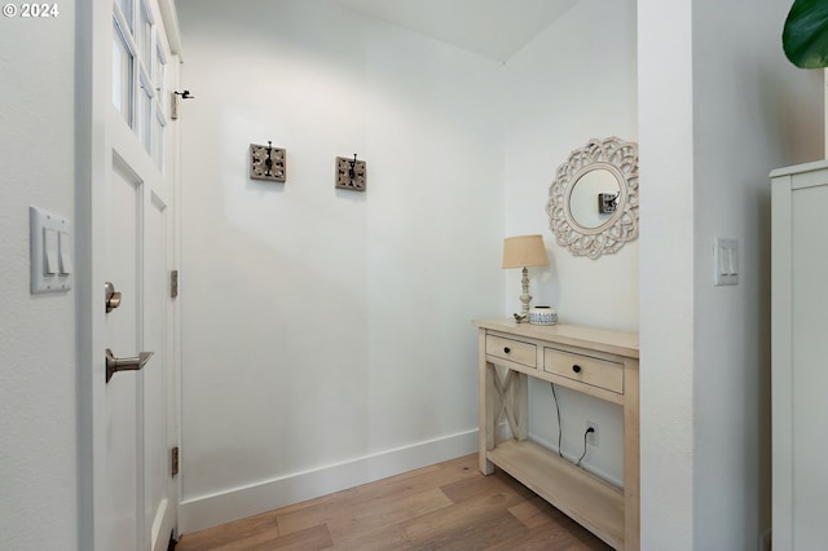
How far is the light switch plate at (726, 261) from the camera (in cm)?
96.7
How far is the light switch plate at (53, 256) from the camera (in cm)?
44.8
